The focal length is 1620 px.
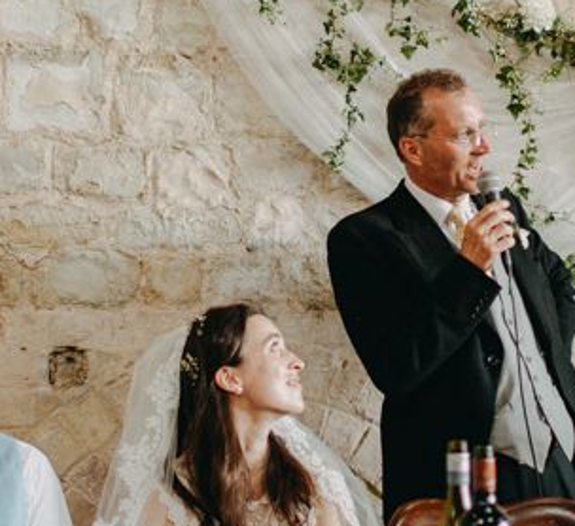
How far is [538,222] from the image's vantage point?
15.2 feet

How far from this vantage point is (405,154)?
4.24 metres

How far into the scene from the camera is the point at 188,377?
3.88m

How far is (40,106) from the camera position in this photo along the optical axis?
4.51m

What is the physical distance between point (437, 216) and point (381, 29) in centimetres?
74

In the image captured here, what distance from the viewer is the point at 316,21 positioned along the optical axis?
4615 millimetres

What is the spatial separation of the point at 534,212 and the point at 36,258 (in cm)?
141

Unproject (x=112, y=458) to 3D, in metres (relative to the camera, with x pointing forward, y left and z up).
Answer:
(4.30, 0.46, -0.52)

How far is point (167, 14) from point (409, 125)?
83 cm

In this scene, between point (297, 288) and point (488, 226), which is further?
point (297, 288)

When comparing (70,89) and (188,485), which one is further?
(70,89)

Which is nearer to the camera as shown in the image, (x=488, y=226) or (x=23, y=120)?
(x=488, y=226)

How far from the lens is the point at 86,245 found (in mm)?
4492

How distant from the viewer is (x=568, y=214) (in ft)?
15.3

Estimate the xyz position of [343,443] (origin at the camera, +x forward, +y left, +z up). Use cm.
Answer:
(450, -15, -49)

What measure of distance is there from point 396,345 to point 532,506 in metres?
0.61

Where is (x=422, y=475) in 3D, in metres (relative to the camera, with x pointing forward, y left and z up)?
(4.01, -0.33, -0.52)

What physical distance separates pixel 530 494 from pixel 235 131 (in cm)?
133

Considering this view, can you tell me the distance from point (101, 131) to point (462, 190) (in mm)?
1045

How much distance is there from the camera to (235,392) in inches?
150

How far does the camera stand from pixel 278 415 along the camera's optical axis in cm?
381
